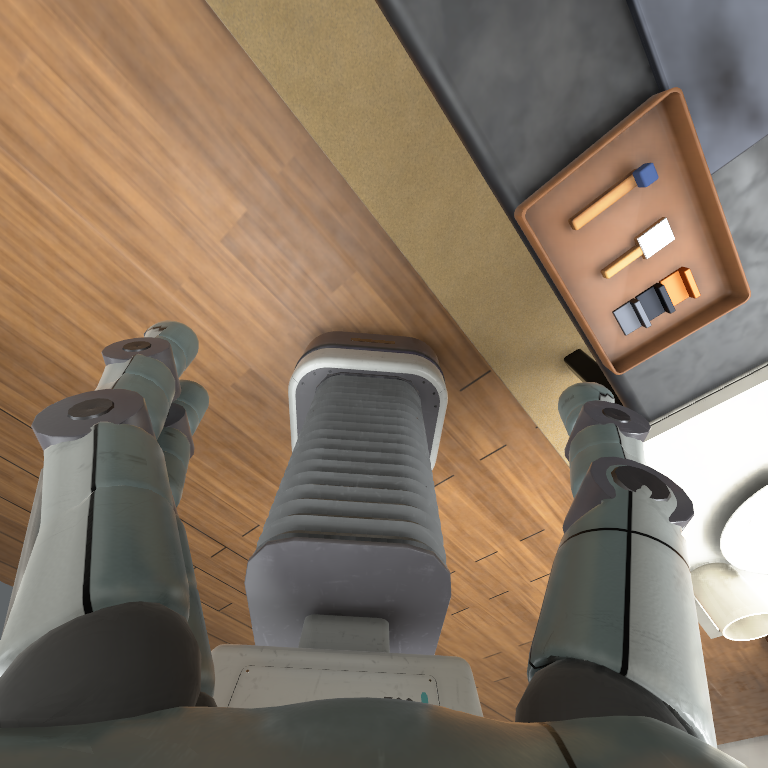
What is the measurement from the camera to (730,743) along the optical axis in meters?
2.91

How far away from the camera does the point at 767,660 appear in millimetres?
2228

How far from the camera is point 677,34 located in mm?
263

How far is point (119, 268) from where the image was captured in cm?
108.3

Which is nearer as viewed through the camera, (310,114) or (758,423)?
(758,423)

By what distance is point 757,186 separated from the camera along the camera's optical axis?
0.32 meters

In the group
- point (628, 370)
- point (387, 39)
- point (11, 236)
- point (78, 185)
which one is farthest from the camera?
point (11, 236)

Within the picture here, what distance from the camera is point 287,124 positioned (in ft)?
2.95

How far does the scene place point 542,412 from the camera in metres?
1.30

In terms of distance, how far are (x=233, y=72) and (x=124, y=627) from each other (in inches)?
46.92

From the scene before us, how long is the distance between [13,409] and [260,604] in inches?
59.70

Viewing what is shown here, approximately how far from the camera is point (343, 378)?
3.110ft

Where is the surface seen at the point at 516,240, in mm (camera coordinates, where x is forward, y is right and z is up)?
(1011, 391, 423)

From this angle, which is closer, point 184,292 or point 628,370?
point 628,370

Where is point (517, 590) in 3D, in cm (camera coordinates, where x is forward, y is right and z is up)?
(189.1, 73.6, -113.9)

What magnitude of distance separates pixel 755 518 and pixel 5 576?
10.193 ft

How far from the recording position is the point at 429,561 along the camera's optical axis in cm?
49.5

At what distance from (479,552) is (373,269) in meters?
1.48

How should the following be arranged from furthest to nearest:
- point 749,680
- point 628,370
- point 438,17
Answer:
point 749,680 > point 628,370 > point 438,17

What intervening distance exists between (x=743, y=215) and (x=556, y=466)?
1.29m

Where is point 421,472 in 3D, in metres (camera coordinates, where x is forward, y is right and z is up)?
(0.648, 0.071, -0.167)

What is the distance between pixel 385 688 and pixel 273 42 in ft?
4.15

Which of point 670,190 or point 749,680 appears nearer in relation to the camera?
point 670,190
